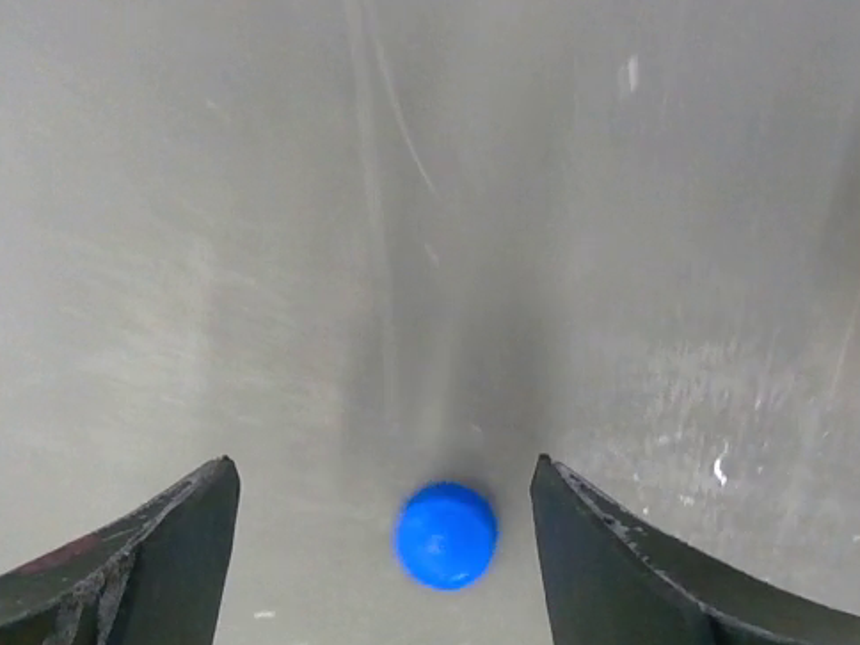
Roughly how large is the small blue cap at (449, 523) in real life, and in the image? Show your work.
Real size: about 3.1 cm
Endpoints: (429, 585), (463, 485)
Size in pixels = sqrt((463 - 429)^2 + (585 - 485)^2) = 106 px
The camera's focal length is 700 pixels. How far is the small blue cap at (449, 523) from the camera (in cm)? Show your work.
Depth = focal length * real size / size in pixels = 700 * 3.1 / 106 = 20.5 cm
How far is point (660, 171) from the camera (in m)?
0.191
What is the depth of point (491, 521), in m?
0.208
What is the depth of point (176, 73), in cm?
21.0
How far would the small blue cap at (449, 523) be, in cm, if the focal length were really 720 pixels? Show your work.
Depth = focal length * real size / size in pixels = 720 * 3.1 / 106 = 21.1 cm
